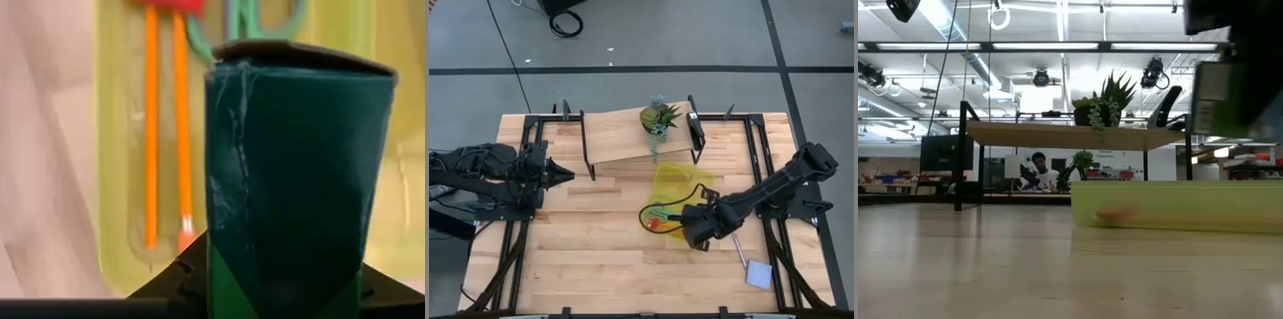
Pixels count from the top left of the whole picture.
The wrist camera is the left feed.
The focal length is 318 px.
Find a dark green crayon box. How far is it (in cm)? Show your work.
Position in the image: (295, 166)
Edge pixels: (206, 188), (370, 214)
Apparent size = √((370 - 206)² + (214 - 188)²) = 166 px
Real size ≈ 2.9 cm
Distance from the camera = focal length · real size / apparent size = 318 · 2.9 / 166 = 5.6 cm
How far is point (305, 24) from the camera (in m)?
0.206
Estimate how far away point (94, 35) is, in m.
0.189
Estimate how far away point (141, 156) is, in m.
0.196
